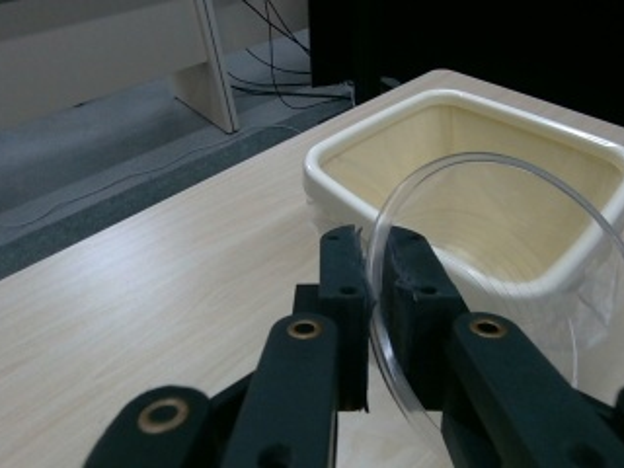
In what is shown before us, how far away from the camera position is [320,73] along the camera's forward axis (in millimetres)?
1798

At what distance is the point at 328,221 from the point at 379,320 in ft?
0.530

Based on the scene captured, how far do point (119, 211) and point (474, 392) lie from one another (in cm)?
167.5

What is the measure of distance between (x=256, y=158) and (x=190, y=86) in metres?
1.654

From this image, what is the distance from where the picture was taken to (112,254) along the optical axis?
0.430 meters

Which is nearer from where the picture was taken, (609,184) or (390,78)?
(609,184)

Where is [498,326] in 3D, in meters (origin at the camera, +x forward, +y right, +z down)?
(0.071, 0.032, 0.016)

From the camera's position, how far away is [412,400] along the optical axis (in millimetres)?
81

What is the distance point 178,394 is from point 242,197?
0.429 m

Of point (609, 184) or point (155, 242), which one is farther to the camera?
point (155, 242)

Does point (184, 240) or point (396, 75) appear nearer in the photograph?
point (184, 240)

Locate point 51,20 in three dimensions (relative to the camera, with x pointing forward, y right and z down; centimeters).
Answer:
(132.4, -78.7, -64.8)

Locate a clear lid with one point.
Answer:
[550,256]

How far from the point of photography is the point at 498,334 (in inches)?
2.72

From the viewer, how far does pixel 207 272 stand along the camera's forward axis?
400 millimetres

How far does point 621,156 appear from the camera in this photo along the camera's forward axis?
0.794ft

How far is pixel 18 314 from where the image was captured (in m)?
0.383

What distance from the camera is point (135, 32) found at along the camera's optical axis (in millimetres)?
1481
